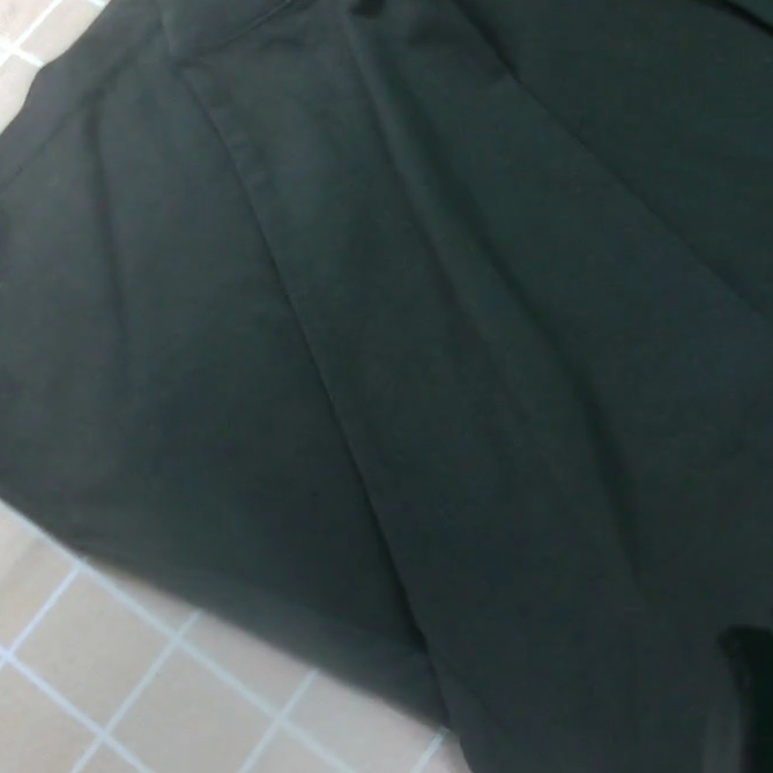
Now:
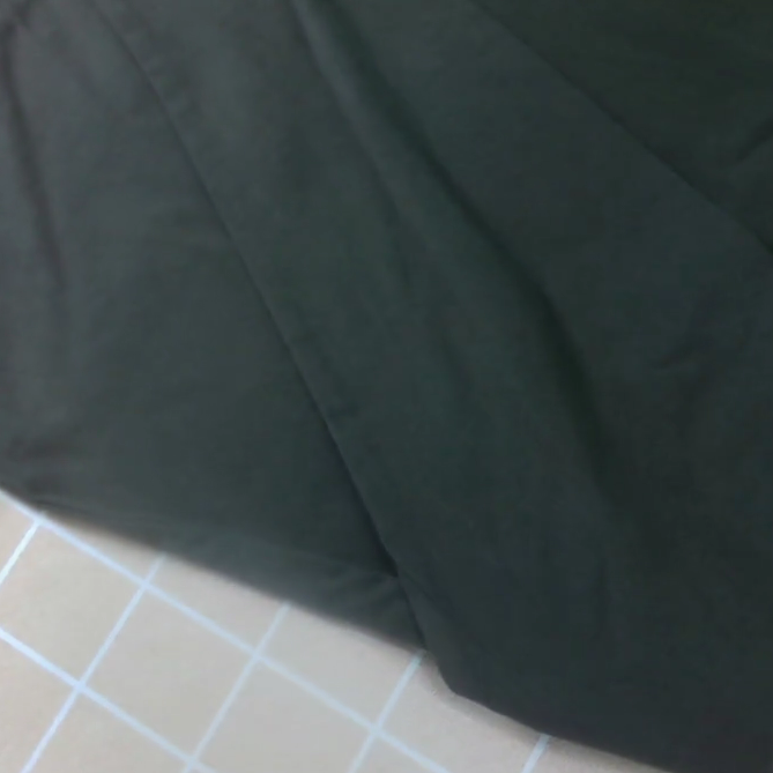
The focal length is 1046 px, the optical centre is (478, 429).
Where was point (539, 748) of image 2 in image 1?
out of view
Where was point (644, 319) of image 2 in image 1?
[687, 421]
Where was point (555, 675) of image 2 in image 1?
[576, 767]
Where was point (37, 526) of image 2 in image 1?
[77, 571]
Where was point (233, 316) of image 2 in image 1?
[288, 383]
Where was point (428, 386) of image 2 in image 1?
[471, 468]
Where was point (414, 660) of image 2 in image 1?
[436, 738]
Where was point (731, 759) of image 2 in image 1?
out of view
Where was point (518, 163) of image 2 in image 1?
[575, 261]
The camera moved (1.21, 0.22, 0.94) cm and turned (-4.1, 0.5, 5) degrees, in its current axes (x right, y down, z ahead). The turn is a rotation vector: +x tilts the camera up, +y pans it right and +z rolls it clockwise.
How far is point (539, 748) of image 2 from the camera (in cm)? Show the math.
Same point in image 1: out of view, so can't triangulate
Estimated depth ≈ 33.5 cm
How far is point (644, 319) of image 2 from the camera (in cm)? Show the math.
Same point in image 1: (687, 421)
Lens distortion: small
Without the rotation = (687, 421) rotated by (4.1, -0.5, -5) degrees = (674, 328)
Parallax in x = 674 - 644 = 30 px
Pixels from centre = 674 - 478 = 196 px
Depth = (focal length · move right - pixels from centre · move ahead) / parallax = (1046 · 1.21 - 196 · 0.94) / 30 = (1265.66 - 184.24) / 30 = 1081.42 / 30 = 36.0 cm
